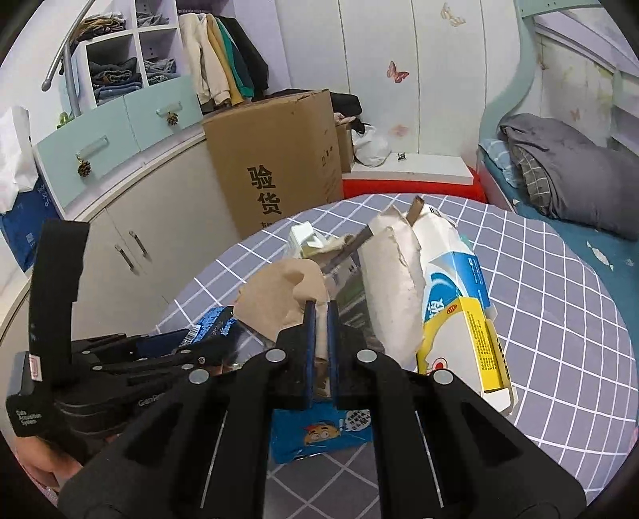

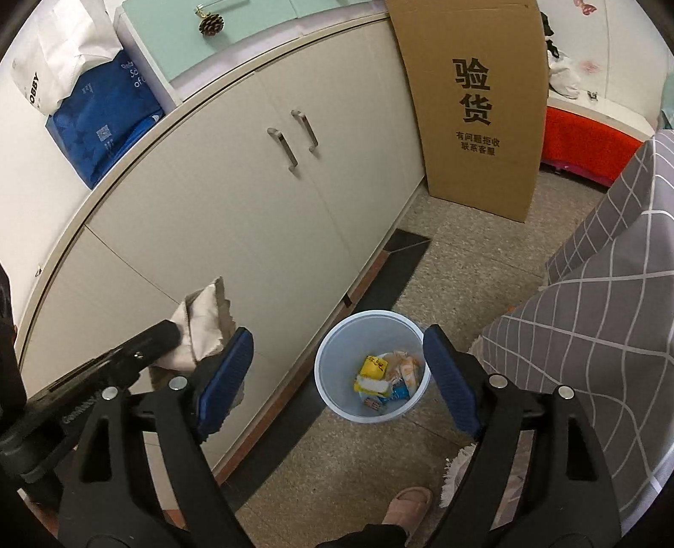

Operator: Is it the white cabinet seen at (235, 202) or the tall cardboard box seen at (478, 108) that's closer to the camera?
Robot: The nearer one is the white cabinet.
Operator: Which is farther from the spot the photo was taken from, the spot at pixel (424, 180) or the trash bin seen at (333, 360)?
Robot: Probably the spot at pixel (424, 180).
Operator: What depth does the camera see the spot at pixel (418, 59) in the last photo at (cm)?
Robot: Estimated at 55.4 cm.
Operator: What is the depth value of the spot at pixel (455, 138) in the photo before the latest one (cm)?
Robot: Maybe 118.3 cm.
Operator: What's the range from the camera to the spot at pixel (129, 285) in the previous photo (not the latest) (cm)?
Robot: Its depth is about 61.0 cm.
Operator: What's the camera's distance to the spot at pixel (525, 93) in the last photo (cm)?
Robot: I'd estimate 44.5 cm.
